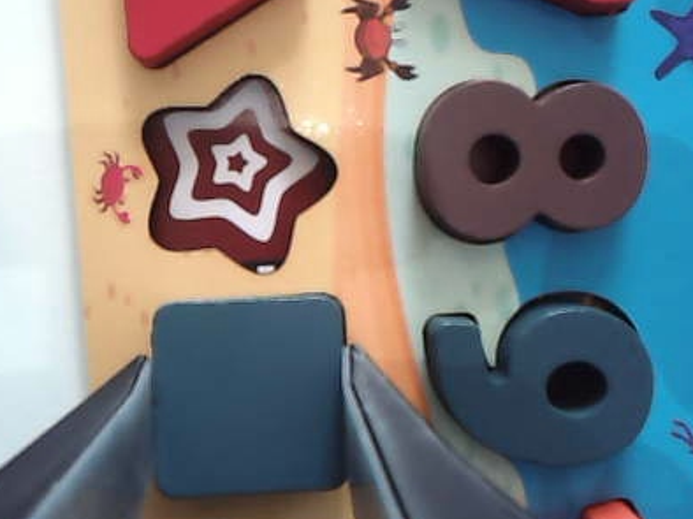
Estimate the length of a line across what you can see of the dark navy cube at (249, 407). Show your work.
Actual size ≈ 2.7 cm
Endpoints: (245, 299), (253, 492)
Apparent size = √((253 - 245)² + (492 - 299)²) = 193 px
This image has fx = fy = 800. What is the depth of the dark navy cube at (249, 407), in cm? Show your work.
Distance from the camera = focal length · actual size / apparent size = 800 · 2.7 / 193 = 11.2 cm
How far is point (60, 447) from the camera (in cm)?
8.6
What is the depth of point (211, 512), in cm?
14.6
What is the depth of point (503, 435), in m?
0.144
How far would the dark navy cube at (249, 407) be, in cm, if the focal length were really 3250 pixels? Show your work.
Distance from the camera = focal length · actual size / apparent size = 3250 · 2.7 / 193 = 45.5 cm
